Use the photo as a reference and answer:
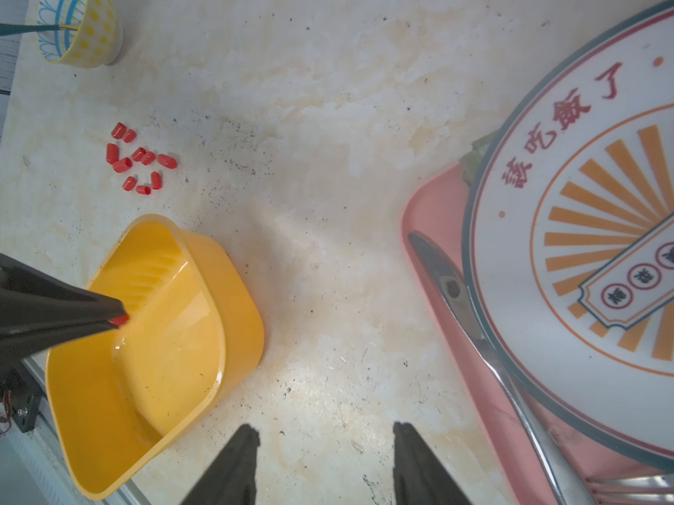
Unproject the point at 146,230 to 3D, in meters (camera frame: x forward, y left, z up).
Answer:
(0.251, 0.173, 0.018)

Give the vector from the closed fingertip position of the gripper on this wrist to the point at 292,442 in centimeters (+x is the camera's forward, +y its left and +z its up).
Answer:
(14.7, 3.7, -10.0)

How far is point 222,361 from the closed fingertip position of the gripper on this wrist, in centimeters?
13.3

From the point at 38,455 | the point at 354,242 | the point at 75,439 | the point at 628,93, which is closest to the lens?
the point at 628,93

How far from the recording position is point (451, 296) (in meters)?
0.197

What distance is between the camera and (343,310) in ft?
0.757

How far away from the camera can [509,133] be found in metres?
0.163

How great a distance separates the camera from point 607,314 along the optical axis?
157 millimetres

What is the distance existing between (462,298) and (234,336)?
16.7cm

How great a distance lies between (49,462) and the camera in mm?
379

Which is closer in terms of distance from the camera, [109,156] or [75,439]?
[75,439]

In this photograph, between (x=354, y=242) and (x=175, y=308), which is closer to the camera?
(x=354, y=242)

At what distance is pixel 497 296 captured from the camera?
0.167 meters

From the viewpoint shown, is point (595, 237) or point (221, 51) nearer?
point (595, 237)

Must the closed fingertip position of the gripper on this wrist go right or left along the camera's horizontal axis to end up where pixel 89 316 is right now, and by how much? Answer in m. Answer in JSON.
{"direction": "left", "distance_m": 0.159}

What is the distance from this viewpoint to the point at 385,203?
0.225 metres

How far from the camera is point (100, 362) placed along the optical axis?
325mm

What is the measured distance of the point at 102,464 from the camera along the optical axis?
0.884 ft

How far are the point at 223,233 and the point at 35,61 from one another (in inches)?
20.55

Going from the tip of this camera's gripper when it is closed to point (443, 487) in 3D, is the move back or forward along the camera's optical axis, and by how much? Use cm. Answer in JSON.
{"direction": "back", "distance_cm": 2.8}

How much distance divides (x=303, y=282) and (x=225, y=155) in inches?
6.00

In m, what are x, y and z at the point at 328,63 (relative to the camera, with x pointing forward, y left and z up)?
(0.254, 0.008, 0.153)

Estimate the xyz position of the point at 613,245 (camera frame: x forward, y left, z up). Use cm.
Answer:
(15.8, -14.8, 0.3)

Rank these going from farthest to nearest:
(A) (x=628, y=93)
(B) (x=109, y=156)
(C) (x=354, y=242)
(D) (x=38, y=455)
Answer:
(D) (x=38, y=455)
(B) (x=109, y=156)
(C) (x=354, y=242)
(A) (x=628, y=93)

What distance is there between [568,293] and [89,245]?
1.711 ft

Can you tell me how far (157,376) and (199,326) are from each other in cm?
8.6

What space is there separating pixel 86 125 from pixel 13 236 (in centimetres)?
26.3
